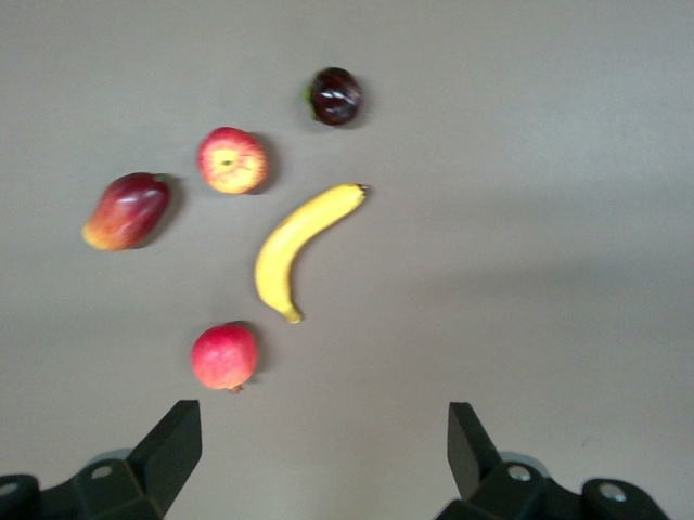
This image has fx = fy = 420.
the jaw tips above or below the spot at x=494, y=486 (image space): above
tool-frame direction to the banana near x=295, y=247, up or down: up
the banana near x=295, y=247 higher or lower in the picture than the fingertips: higher
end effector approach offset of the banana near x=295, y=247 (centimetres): 33.8
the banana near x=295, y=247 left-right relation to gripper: left
